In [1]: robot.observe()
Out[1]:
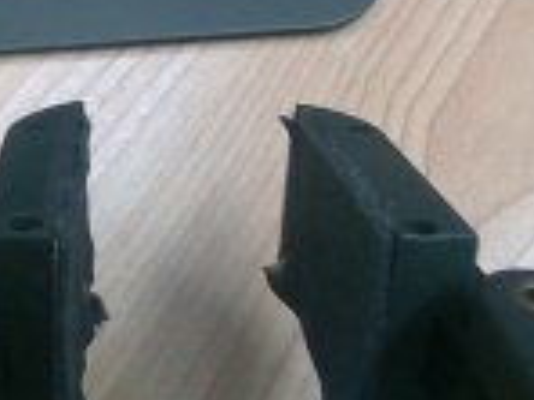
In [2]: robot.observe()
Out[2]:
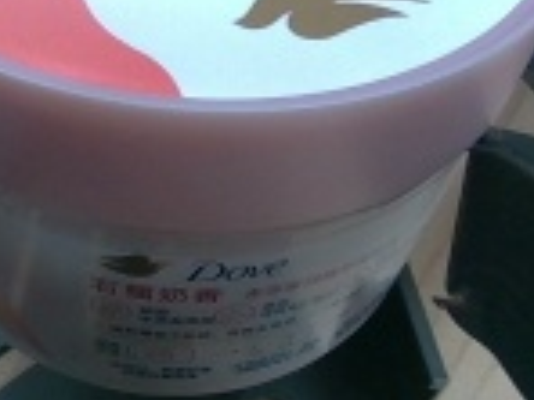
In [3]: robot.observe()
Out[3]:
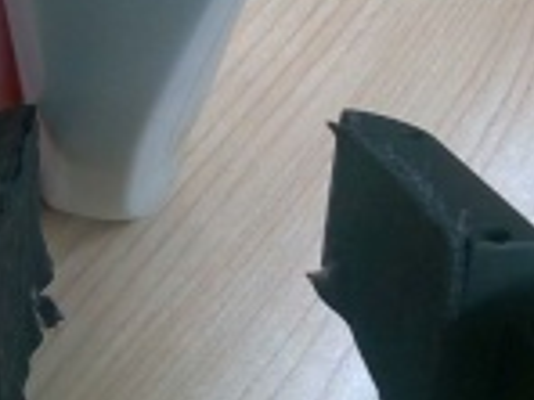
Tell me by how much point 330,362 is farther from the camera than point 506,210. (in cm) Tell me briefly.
9.7 centimeters behind.

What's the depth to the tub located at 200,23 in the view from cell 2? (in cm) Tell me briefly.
6.9 centimeters.

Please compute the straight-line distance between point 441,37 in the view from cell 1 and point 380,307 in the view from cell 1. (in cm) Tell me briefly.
Somewhere around 9.0 centimeters.

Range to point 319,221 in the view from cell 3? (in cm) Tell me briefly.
Roughly 18.9 centimeters.

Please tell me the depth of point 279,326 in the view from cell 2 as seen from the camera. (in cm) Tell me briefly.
Around 9.5 centimeters.

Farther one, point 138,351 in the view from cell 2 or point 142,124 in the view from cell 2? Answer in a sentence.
Point 138,351 in the view from cell 2 is farther.

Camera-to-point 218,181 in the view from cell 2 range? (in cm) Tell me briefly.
6.9 centimeters.

